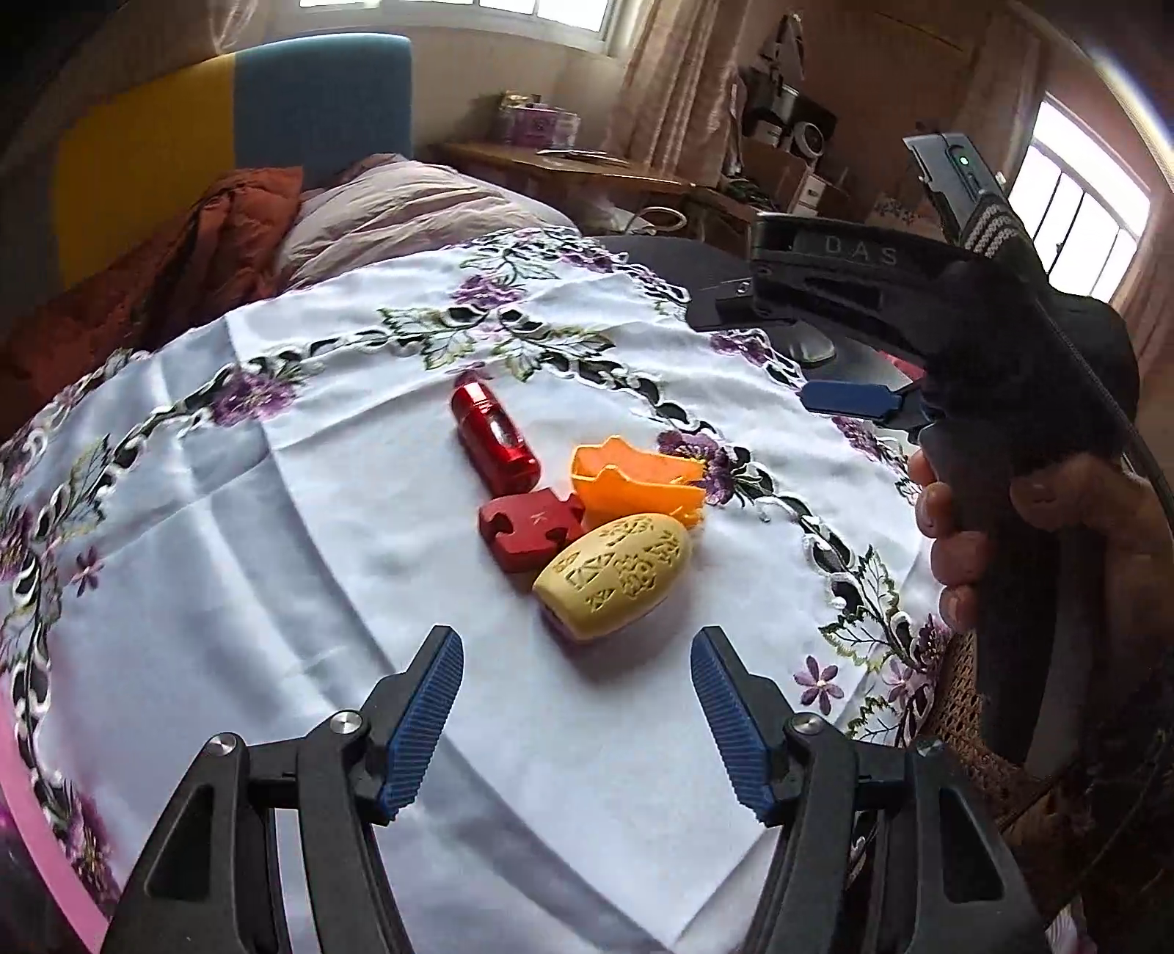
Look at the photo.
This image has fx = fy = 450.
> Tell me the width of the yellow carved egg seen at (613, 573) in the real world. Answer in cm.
It measures about 4.1 centimeters.
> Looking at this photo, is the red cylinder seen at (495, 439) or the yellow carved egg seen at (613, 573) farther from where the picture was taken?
The red cylinder, I'd say.
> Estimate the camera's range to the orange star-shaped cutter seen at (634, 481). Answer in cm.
Depth: 21.0 centimeters.
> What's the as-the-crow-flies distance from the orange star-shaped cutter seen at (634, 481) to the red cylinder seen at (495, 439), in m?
Estimated: 0.070 meters.
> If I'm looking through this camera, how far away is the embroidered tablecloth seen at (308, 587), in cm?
The camera is 16.6 centimeters from the embroidered tablecloth seen at (308, 587).
